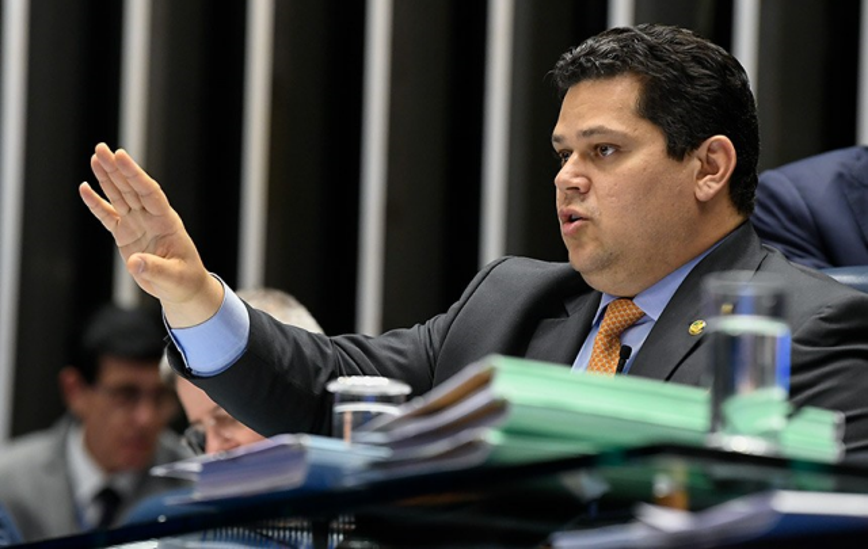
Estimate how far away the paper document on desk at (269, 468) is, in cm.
530.7
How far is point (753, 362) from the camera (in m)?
5.29
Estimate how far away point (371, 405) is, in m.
5.45
